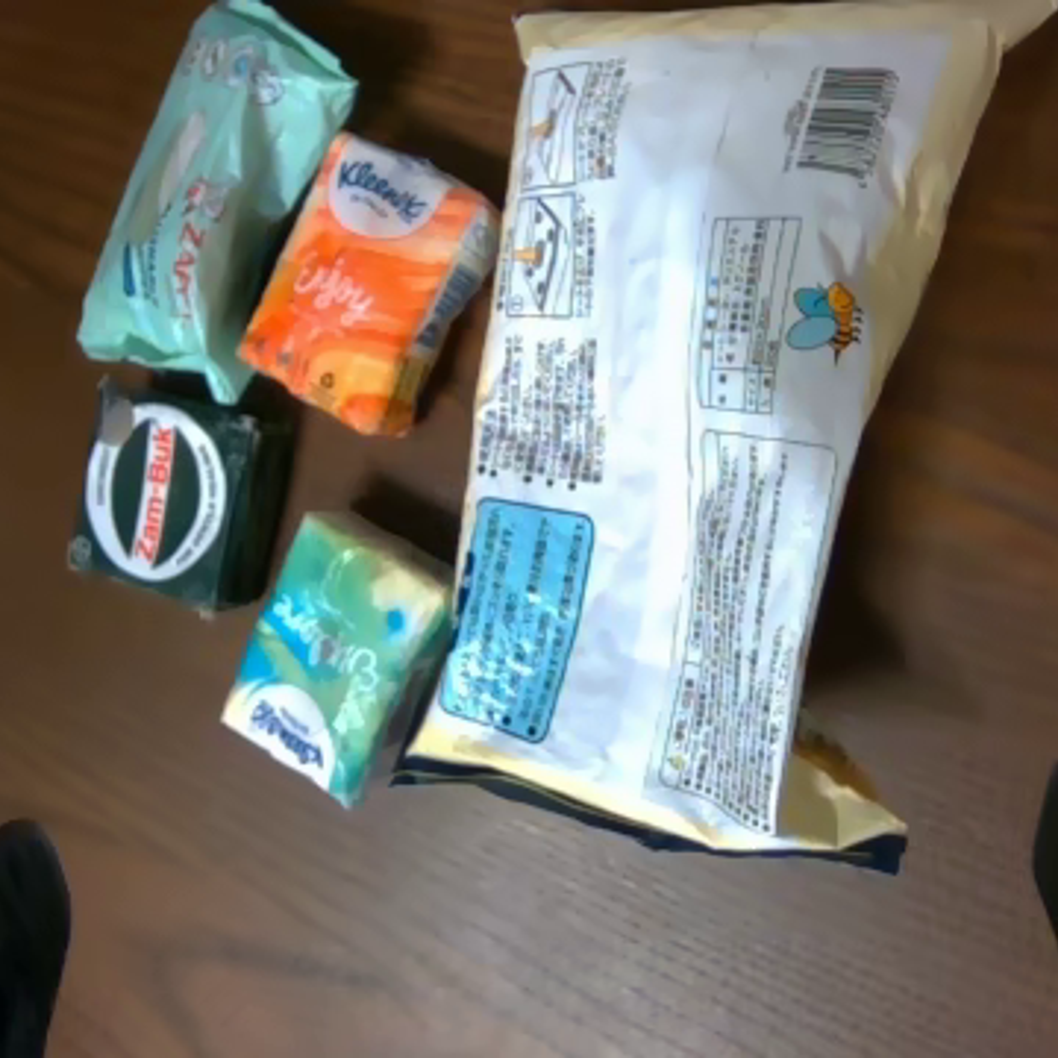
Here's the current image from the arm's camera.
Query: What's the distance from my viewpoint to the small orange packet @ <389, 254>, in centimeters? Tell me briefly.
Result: Looking through the camera, the small orange packet @ <389, 254> is about 26.2 centimeters away.
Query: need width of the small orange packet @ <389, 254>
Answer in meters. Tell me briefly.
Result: The small orange packet @ <389, 254> is roughly 0.053 meters across.
